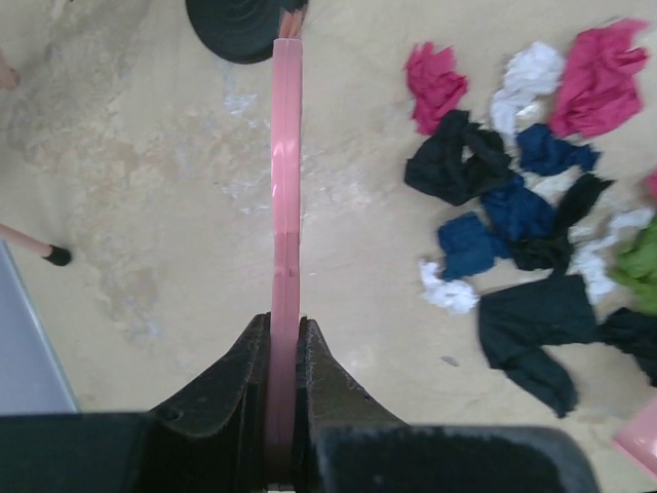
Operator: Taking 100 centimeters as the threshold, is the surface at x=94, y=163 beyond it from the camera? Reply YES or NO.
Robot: NO
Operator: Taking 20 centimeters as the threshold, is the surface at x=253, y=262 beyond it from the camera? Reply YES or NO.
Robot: YES
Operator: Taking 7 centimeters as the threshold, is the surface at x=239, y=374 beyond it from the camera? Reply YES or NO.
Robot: YES
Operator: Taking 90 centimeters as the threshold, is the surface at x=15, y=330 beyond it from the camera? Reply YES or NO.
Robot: NO
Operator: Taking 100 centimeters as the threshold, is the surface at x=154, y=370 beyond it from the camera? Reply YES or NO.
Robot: NO
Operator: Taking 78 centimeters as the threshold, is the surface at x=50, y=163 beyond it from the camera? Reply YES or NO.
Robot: NO
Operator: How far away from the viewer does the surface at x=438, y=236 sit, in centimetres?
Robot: 34.4 centimeters
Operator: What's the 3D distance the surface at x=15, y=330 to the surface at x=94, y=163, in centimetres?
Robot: 25.7 centimeters
